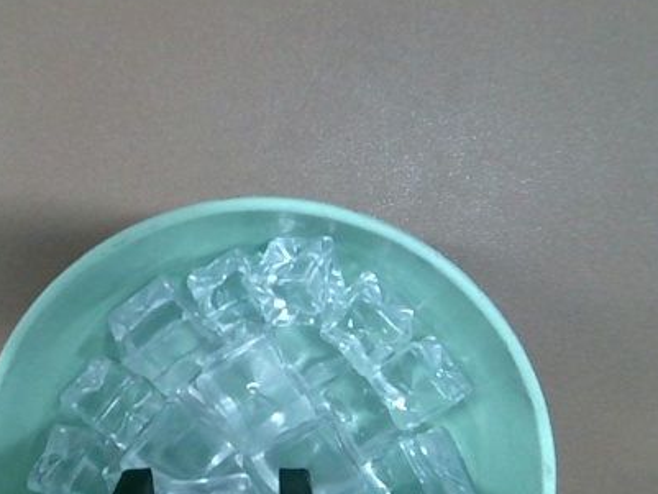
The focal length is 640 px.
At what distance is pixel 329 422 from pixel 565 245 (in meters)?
0.093

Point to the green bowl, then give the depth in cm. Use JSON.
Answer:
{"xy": [25, 371], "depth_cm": 14.3}

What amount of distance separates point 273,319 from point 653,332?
12.2 cm

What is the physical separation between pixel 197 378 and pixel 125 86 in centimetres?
9.1

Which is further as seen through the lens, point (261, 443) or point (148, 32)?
point (148, 32)

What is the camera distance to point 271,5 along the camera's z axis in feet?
0.624

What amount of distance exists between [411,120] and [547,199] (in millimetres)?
48

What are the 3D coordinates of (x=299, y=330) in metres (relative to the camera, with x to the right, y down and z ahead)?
(-0.008, 0.022, 0.163)

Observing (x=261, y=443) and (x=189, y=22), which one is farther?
(x=189, y=22)

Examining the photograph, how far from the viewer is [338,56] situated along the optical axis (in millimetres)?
193

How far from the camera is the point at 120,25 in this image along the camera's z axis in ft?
0.611

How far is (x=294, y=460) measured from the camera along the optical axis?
0.160 metres

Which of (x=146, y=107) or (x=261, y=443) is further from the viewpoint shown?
(x=146, y=107)

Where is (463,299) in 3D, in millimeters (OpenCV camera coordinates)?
(30, 12, 147)

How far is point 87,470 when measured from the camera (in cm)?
15.6

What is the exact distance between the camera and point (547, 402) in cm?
20.3

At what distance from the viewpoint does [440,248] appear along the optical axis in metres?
0.198

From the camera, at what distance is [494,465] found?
0.161 m
